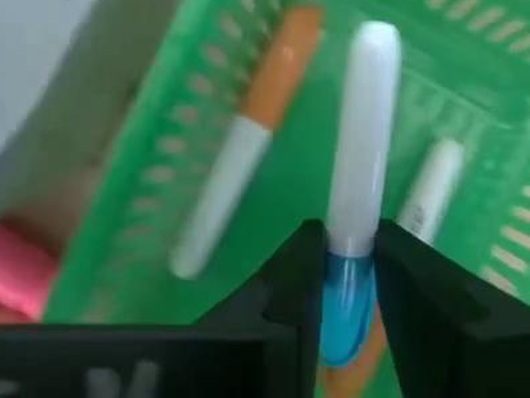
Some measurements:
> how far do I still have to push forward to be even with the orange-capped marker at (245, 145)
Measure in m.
0.019 m.
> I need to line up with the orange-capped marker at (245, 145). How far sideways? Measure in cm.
Left by 2.8 cm.
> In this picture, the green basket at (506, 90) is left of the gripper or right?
Right.
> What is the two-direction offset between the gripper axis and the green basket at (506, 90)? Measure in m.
Right by 0.051 m / up by 0.029 m.
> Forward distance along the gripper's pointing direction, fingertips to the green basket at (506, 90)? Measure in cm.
3.7 cm.
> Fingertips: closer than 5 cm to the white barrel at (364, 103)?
Yes.
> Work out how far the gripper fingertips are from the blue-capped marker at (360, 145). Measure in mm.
29 mm.
